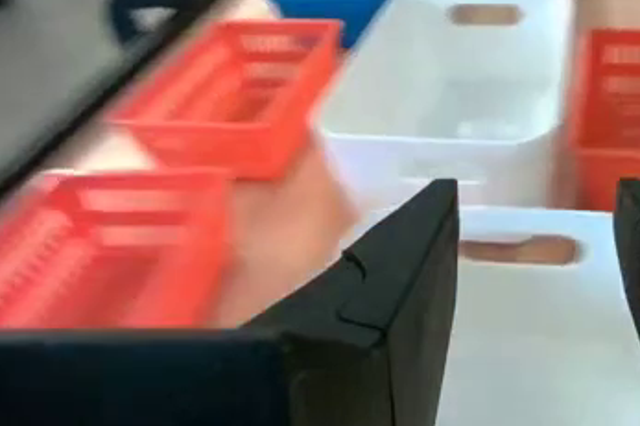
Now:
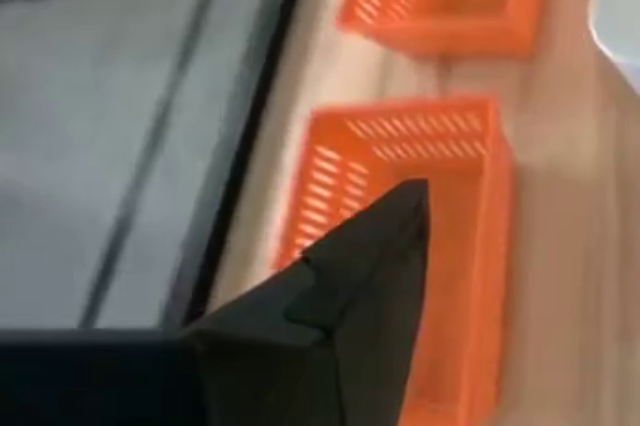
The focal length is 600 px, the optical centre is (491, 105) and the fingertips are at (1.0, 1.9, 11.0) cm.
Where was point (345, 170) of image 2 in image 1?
[59, 239]
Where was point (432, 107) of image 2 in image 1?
[166, 177]
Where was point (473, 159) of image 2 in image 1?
[188, 234]
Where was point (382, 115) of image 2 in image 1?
[119, 183]
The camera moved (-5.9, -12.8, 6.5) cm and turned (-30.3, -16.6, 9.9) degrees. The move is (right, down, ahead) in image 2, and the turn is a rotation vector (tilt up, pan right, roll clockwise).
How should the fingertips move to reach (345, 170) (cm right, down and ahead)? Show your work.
Match in image 1: (59, 239)
Lens distortion: small
Without the rotation = (59, 239) rotated by (30.3, 16.6, -9.9) degrees = (283, -33)
Parallax in y = -33 − 170 = -203 px
Pixels from centre = -33 − 105 = -138 px
Depth = (focal length × move down − pixels from centre × move ahead) / parallax = (600 × (-12.8) − (-138) × 6.5) / (-203) = (-7680 − (-897)) / (-203) = -6783 / (-203) = 33.4 cm
Right of the camera = (x − centre x) × depth / focal length = (345 − 491) × 33.4 / 600 = -8.1 cm
Down from the camera = (y − centre y) × depth / focal length = (170 − 105) × 33.4 / 600 = 3.6 cm
From the fingertips = (right, down, depth) − fingertips = (-8.1, 3.6, 33.4) − (1.0, 1.9, 11.0) = (-9.1, 1.7, 22.4) cm
Would the fingertips close on that exact spot? no
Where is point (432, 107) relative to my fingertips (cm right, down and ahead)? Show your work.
Match in image 1: (166, 177)
Lens distortion: small
Without the rotation = (166, 177) rotated by (30.3, 16.6, -9.9) degrees = (345, -106)
Parallax in y = -106 − 107 = -213 px
Pixels from centre = -106 − 105 = -211 px
Depth = (focal length × move down − pixels from centre × move ahead) / parallax = (600 × (-12.8) − (-211) × 6.5) / (-213) = (-7680 − (-1371.5)) / (-213) = -6308.5 / (-213) = 29.6 cm
Right of the camera = (x − centre x) × depth / focal length = (432 − 491) × 29.6 / 600 = -2.9 cm
Down from the camera = (y − centre y) × depth / focal length = (107 − 105) × 29.6 / 600 = 0.1 cm
From the fingertips = (right, down, depth) − fingertips = (-2.9, 0.1, 29.6) − (1.0, 1.9, 11.0) = (-3.9, -1.8, 18.6) cm
Would the fingertips close on that exact spot? no
